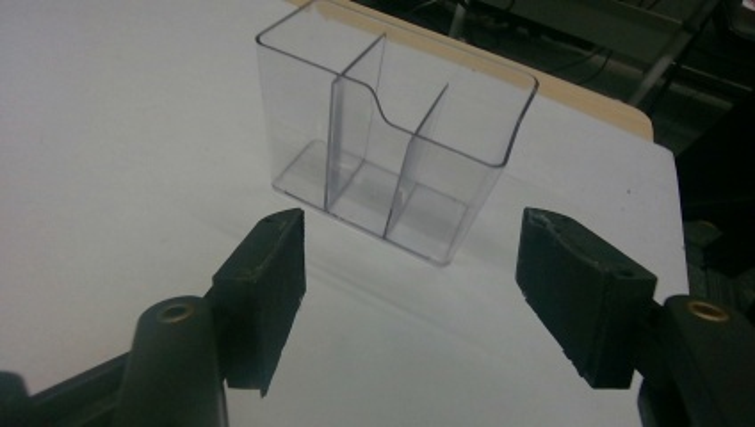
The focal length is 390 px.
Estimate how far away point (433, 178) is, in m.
0.188
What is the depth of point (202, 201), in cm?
23.9
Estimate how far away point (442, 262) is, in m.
0.236
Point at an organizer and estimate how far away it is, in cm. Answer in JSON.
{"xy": [397, 152], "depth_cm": 18.7}
